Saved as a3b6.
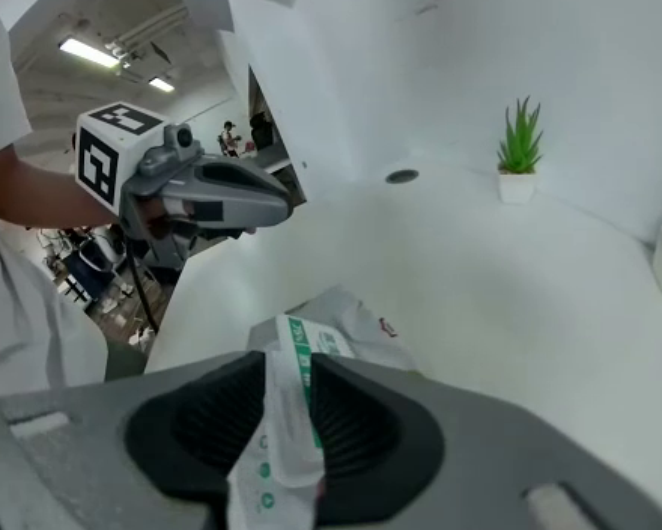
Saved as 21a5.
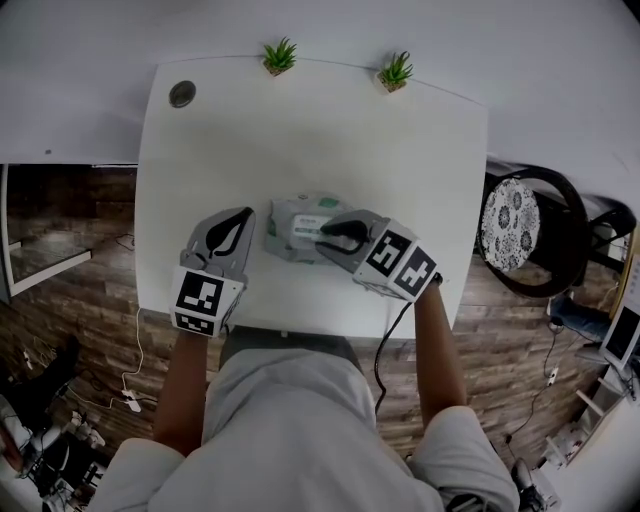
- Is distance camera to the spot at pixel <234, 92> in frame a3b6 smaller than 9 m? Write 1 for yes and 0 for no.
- 1
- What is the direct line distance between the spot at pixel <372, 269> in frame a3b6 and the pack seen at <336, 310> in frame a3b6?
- about 0.111 m
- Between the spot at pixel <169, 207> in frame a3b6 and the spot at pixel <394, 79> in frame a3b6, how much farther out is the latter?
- about 0.259 m
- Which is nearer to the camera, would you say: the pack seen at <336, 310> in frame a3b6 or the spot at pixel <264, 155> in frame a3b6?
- the pack seen at <336, 310> in frame a3b6
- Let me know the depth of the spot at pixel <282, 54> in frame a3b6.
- about 0.610 m
